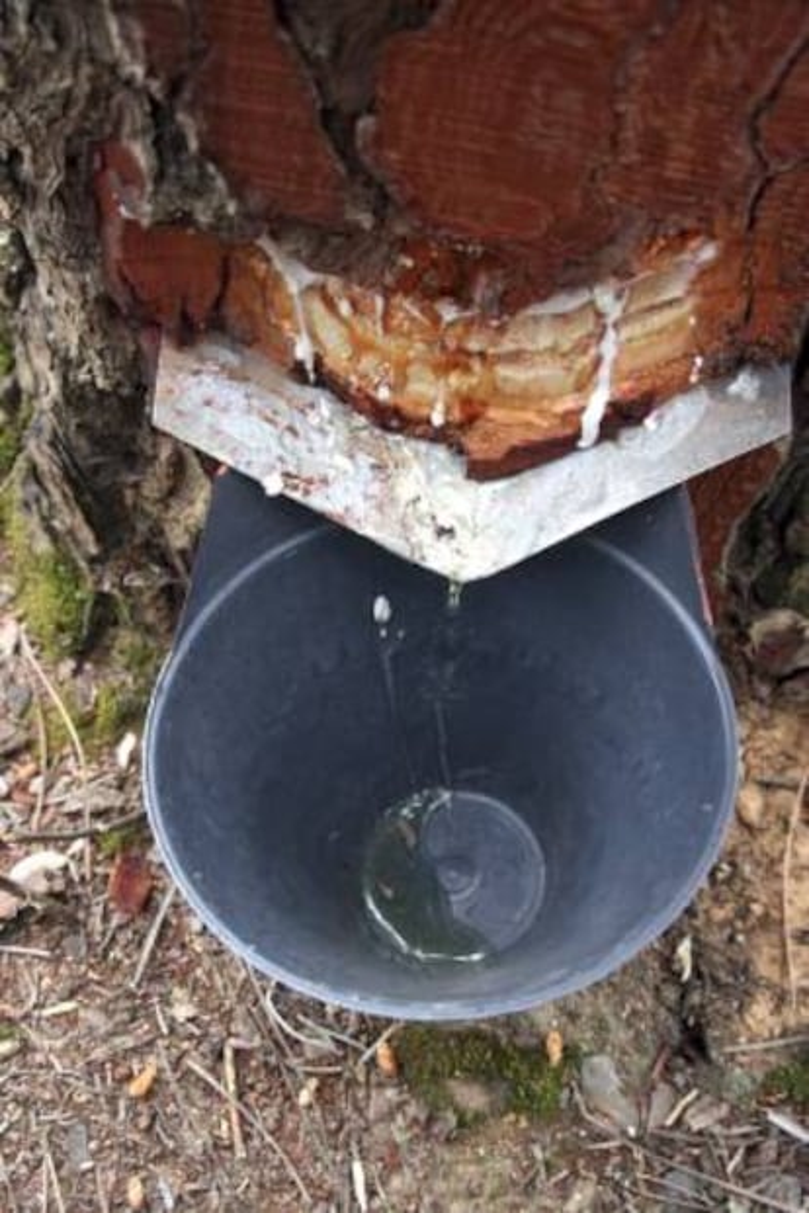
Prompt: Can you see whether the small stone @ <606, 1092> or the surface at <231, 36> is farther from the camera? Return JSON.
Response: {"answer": "small stone @ <606, 1092>"}

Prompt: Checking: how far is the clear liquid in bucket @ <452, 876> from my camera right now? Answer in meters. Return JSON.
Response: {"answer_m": 0.770}

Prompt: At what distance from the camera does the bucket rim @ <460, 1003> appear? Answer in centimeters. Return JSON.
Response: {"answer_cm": 57.8}

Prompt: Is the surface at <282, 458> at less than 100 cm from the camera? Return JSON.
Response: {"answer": true}

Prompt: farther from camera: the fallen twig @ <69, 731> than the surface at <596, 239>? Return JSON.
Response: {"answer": true}

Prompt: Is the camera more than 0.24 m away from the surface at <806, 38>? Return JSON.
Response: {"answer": true}

